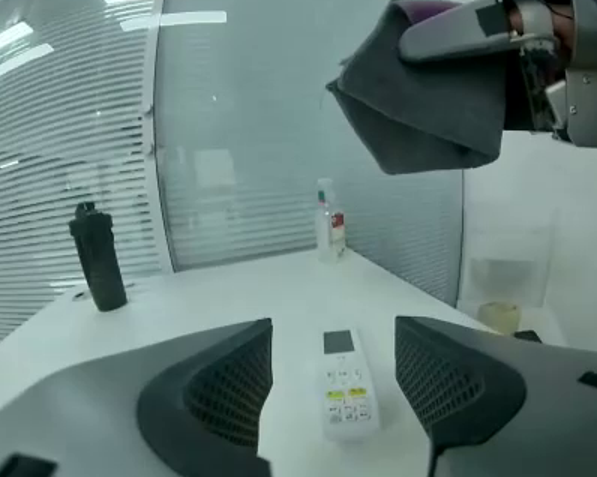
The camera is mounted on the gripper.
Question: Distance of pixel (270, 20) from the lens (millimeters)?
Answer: 509 millimeters

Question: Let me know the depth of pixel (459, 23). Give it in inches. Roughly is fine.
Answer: 3 inches

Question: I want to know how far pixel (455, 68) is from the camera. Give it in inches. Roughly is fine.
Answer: 4 inches

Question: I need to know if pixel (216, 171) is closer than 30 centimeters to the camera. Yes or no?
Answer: no

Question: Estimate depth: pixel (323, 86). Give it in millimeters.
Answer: 591 millimeters

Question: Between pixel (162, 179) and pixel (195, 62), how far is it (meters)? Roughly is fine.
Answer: 0.33 meters

